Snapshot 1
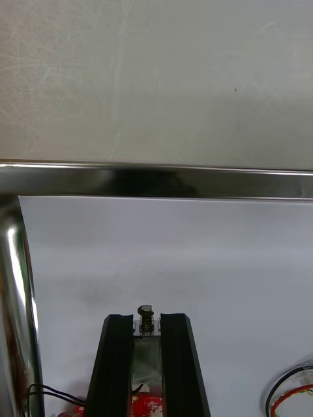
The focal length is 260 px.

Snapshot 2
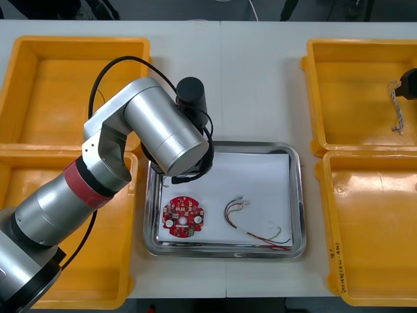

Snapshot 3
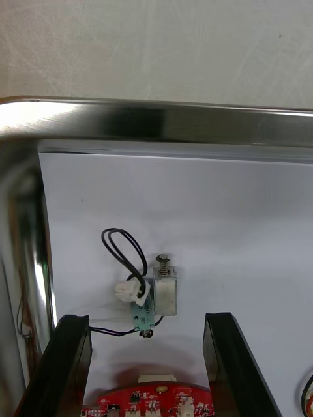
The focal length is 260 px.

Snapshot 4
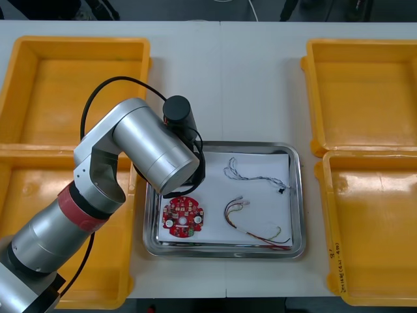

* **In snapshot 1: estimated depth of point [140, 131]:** 4.5 inches
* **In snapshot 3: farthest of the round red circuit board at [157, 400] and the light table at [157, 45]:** the round red circuit board
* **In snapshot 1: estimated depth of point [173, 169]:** 3.6 inches
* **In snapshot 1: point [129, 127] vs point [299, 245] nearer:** point [129, 127]
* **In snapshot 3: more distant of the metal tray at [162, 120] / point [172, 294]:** point [172, 294]
